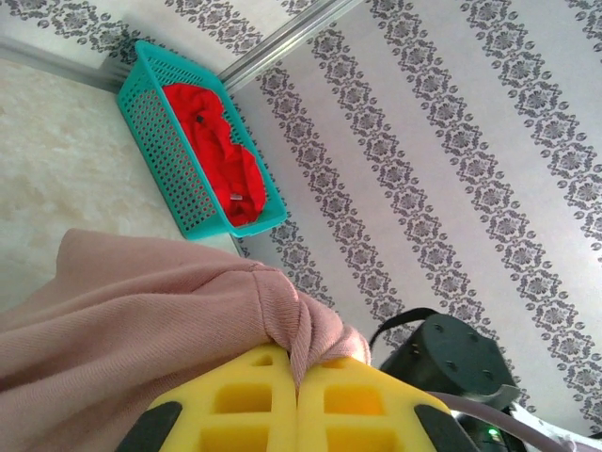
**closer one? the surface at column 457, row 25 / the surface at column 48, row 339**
the surface at column 48, row 339

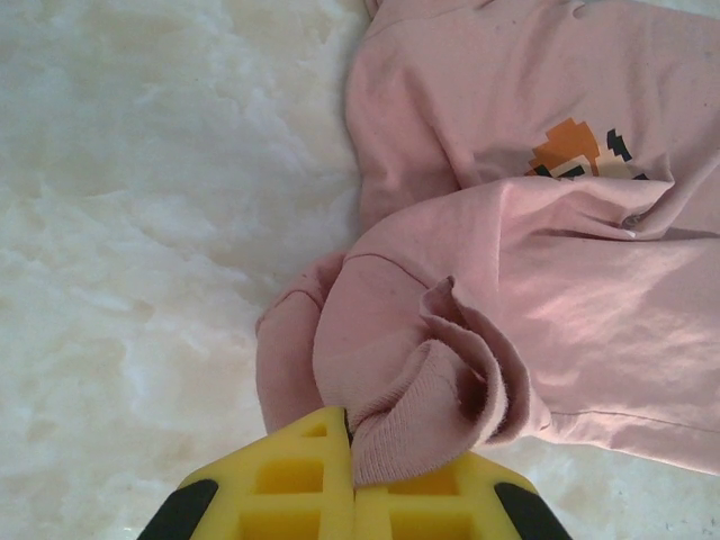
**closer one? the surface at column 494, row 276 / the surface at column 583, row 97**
the surface at column 494, row 276

